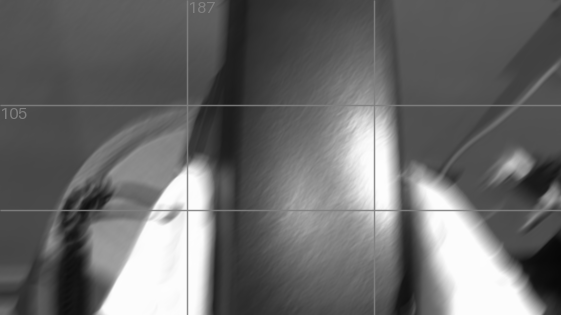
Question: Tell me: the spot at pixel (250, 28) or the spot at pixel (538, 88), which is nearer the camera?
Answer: the spot at pixel (250, 28)

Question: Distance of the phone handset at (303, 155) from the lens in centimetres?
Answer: about 9.9 centimeters

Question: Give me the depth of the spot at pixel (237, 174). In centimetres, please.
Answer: about 9.6 centimeters

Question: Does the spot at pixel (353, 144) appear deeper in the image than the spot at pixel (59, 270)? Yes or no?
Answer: no

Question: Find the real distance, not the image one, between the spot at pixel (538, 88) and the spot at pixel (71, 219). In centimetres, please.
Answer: about 70.5 centimeters

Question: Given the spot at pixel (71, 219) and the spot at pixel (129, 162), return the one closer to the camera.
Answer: the spot at pixel (71, 219)

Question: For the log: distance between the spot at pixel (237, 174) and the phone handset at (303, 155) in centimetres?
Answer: about 1.1 centimeters

